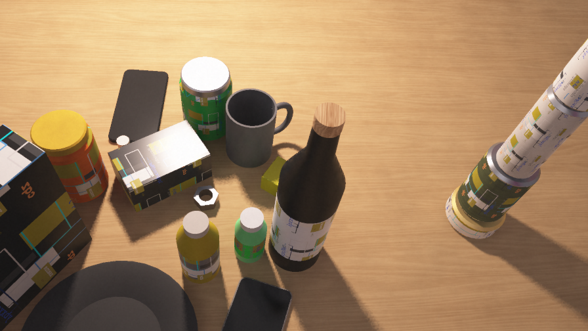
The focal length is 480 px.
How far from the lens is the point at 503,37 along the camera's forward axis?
3.362ft

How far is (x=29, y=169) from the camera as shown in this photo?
0.49 metres

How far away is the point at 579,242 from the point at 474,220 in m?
0.19

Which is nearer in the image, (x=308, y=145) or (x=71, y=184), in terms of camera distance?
(x=308, y=145)

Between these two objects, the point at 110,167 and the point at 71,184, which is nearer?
the point at 71,184

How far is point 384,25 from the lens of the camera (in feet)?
3.29

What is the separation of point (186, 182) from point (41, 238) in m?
0.21

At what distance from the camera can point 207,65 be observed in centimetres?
72.0

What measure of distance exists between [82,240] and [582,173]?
816 mm

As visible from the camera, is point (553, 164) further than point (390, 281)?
Yes

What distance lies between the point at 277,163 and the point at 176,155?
0.15 meters

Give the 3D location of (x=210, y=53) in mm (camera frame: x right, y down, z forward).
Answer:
(-155, -209, 901)

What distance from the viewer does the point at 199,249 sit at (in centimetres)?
57.6

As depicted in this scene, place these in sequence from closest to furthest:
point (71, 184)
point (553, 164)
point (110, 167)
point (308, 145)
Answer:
1. point (308, 145)
2. point (71, 184)
3. point (110, 167)
4. point (553, 164)

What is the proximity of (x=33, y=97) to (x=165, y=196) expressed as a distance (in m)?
0.30

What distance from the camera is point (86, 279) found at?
0.63 m

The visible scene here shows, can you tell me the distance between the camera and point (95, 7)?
0.94 meters

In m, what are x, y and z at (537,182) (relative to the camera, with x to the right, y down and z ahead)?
(0.412, 0.030, 0.819)

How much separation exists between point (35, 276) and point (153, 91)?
0.35m

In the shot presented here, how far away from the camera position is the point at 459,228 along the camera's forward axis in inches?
29.04

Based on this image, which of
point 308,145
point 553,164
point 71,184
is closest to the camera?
point 308,145

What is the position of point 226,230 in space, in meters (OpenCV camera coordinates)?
(-0.098, 0.095, 0.705)

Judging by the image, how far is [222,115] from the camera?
748 mm
